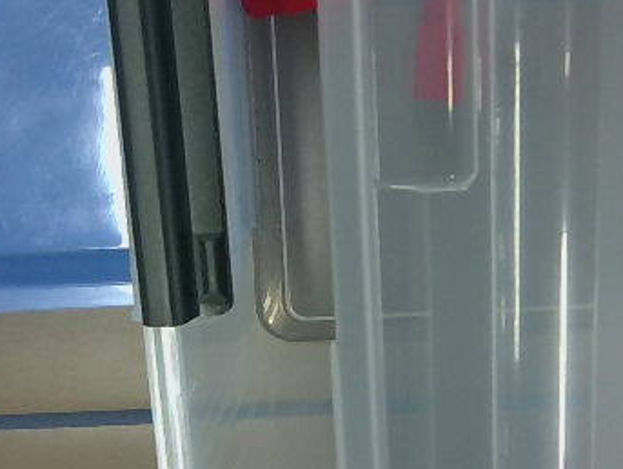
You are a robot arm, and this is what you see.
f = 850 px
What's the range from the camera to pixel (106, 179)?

about 48.1 cm

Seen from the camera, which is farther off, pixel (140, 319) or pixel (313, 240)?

pixel (313, 240)

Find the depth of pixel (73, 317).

about 50.6 cm

